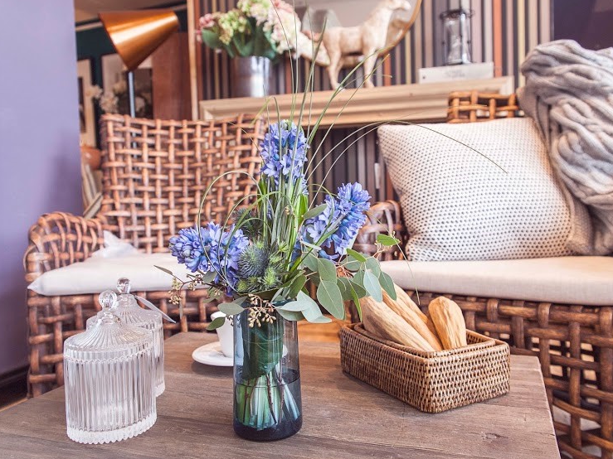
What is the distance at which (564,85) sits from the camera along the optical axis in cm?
153

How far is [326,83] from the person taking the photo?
111 inches

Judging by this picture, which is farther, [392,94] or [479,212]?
[392,94]

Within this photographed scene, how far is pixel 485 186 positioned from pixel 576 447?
2.19 ft

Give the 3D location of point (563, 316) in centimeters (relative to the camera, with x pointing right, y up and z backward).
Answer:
(52, -17, -108)

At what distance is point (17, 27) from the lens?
182cm

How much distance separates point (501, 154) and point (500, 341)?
33.6 inches

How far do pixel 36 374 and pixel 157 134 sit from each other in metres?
0.92

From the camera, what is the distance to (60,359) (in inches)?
51.1

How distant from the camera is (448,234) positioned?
4.67 feet

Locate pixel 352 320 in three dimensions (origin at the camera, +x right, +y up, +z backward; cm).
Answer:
(11, -23, -135)

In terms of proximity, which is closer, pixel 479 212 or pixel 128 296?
pixel 128 296

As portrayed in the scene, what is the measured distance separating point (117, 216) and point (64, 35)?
2.54ft

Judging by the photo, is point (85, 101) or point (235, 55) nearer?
point (235, 55)

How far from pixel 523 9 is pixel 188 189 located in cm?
177

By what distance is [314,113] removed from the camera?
2632 millimetres

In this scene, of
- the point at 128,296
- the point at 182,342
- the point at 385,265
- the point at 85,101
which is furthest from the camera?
the point at 85,101

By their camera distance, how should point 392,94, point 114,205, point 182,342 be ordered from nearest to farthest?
point 182,342, point 114,205, point 392,94

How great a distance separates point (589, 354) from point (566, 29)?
6.22 feet

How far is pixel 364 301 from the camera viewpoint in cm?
82

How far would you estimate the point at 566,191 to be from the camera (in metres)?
1.45

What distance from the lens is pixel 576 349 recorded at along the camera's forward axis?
1.08 m

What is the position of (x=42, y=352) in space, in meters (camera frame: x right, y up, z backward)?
(-0.63, -0.29, -1.30)
